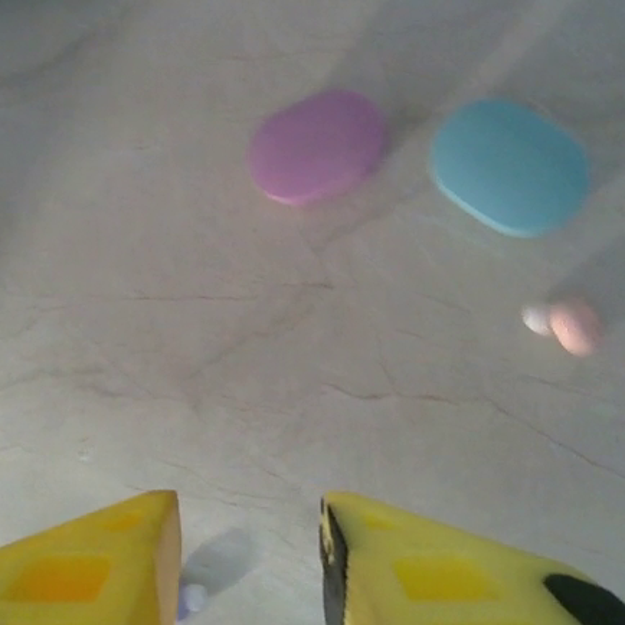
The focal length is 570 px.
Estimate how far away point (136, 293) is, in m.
0.30
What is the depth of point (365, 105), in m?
0.23
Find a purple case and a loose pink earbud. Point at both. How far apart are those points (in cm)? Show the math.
Purple case: at (317, 147), depth ≈ 23.9 cm
Loose pink earbud: at (569, 326), depth ≈ 22.3 cm
Difference across the image ≈ 12.3 cm
Depth difference = 23.9 − 22.3 = 1.6 cm
Total distance = √(difference across the image² + depth difference²) = √(12.3² + 1.6²) = 12.4 cm
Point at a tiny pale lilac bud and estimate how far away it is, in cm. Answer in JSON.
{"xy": [193, 598], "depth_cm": 27.5}
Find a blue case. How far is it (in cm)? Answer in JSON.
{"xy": [509, 166], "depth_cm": 21.1}
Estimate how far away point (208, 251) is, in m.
0.28
